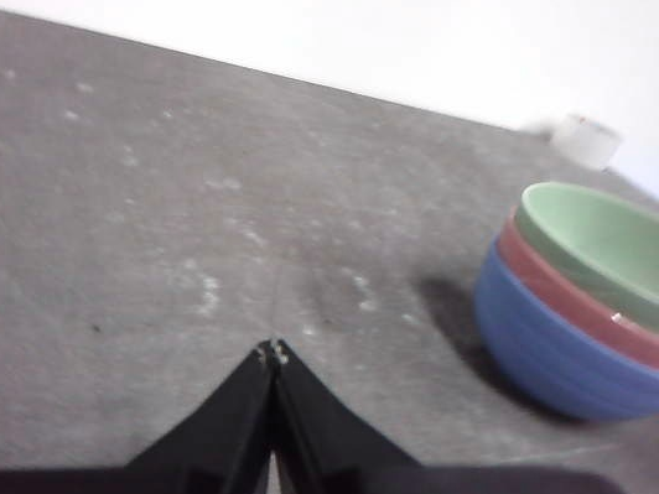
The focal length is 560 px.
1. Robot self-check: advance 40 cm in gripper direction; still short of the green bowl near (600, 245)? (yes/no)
No
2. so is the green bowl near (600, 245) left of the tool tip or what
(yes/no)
No
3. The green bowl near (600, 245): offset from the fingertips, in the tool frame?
Right: 24.2 cm, down: 7.5 cm and forward: 27.7 cm
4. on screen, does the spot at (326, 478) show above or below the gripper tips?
Below
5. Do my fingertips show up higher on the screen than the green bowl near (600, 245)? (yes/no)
No
